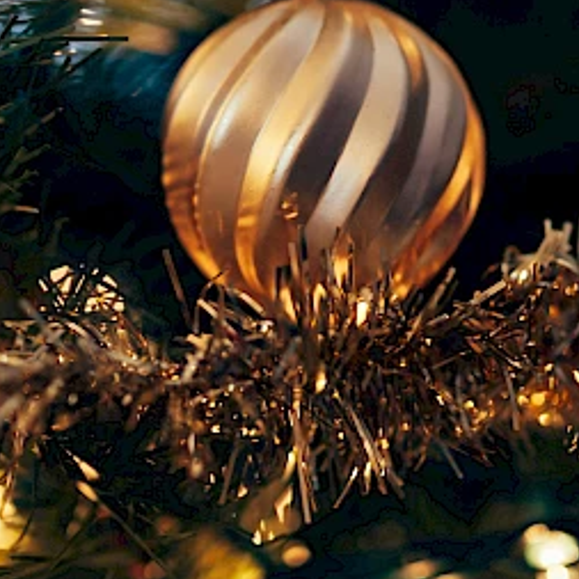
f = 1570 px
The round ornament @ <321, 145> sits 0.268 m from the camera.
